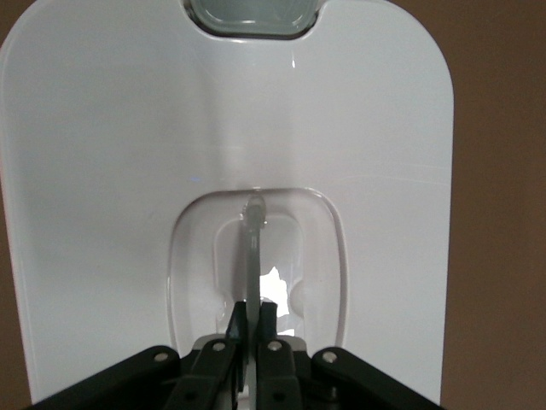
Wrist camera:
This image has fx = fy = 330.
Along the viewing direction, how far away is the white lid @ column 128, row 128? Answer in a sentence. Relative to the camera, the white lid @ column 128, row 128 sits at a depth of 15.5 centimeters.
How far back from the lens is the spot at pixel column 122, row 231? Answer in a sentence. The spot at pixel column 122, row 231 has a depth from the camera of 16.0 centimeters.
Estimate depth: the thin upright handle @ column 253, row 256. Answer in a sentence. From the viewpoint of this photo, the thin upright handle @ column 253, row 256 is 16.2 centimeters away.
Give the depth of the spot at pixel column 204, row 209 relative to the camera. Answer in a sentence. The depth of the spot at pixel column 204, row 209 is 16.7 centimeters.
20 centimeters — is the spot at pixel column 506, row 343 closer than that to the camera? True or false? false
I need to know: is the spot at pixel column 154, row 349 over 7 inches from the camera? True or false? false
